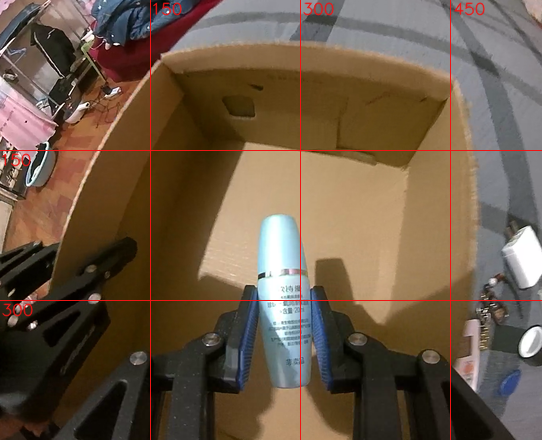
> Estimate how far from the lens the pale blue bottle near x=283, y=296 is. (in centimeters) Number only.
11.0
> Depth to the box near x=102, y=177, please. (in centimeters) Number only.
13.4
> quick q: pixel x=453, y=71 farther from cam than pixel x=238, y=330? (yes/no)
Yes
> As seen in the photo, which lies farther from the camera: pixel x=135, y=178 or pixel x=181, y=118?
pixel x=181, y=118
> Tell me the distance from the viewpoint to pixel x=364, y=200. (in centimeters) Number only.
19.9
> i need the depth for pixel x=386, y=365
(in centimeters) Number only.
5.8
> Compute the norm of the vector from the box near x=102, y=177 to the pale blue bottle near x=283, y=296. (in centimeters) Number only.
13.8
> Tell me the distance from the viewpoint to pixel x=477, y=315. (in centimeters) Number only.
14.8
